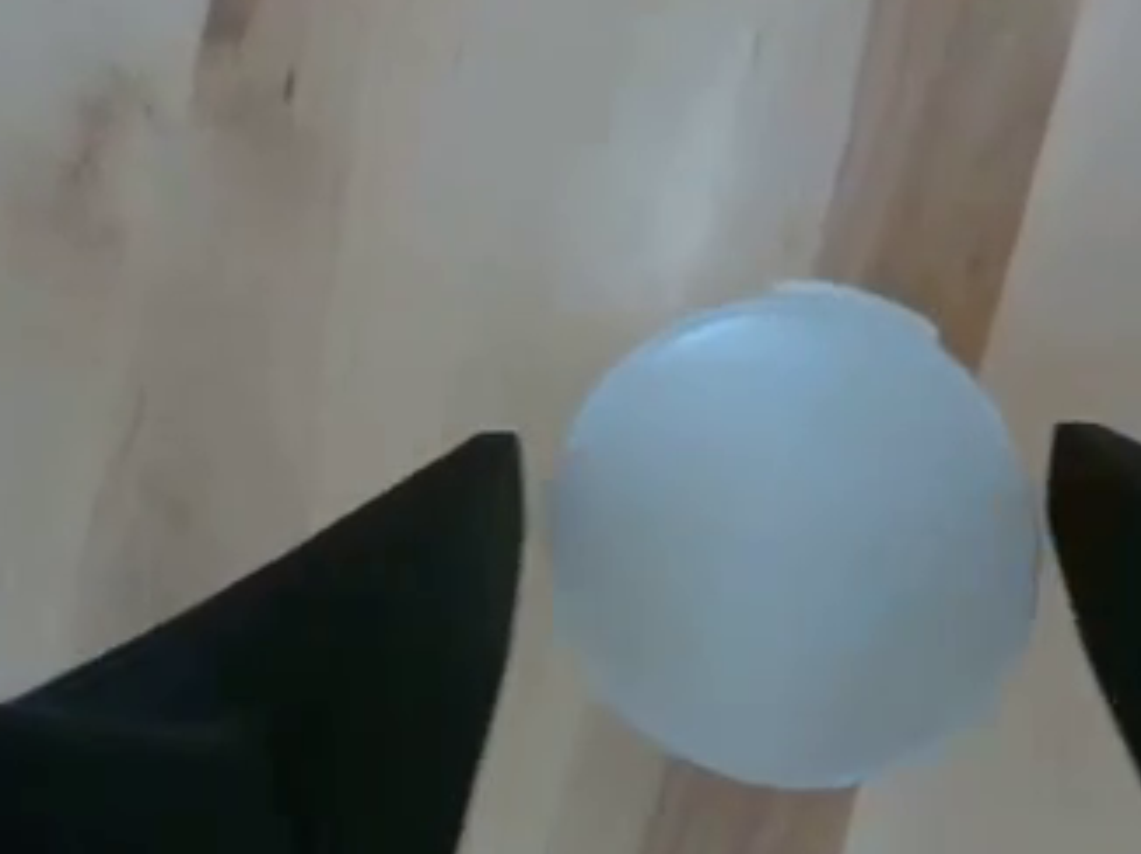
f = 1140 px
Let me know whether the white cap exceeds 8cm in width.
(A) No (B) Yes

(A)

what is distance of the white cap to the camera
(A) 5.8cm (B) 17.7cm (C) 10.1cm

(C)

